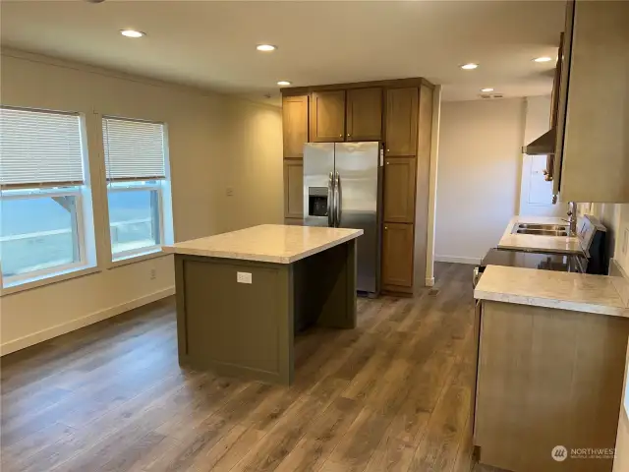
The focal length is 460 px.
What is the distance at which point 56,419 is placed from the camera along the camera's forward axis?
2.59 metres

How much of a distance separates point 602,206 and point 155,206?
4039mm

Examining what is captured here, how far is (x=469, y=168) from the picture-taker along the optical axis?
21.0 ft

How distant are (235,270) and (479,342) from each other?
157 centimetres

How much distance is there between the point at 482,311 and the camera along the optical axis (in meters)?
2.05

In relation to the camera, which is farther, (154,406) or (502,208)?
(502,208)

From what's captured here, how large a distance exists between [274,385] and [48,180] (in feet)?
8.10

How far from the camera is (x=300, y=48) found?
11.1ft

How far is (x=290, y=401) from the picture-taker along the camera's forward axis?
2789 mm

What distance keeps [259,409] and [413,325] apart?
1877 mm

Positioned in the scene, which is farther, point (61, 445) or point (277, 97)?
point (277, 97)

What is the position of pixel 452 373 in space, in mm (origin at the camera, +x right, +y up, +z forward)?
(944, -938, 3164)

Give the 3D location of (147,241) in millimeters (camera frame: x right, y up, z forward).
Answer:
(-1757, -57, 4879)

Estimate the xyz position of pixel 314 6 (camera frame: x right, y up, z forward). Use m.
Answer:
(0.00, 1.23, 2.47)

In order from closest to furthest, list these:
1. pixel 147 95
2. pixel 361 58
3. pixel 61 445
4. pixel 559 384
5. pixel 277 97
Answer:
pixel 559 384 → pixel 61 445 → pixel 361 58 → pixel 147 95 → pixel 277 97

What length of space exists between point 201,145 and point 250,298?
9.57ft

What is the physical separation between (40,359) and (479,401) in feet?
9.98

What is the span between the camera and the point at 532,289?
2035 millimetres

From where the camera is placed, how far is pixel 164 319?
4.29 m

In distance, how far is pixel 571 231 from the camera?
377cm

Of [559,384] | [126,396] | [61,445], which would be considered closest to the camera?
[559,384]

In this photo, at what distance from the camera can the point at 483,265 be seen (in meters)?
2.69
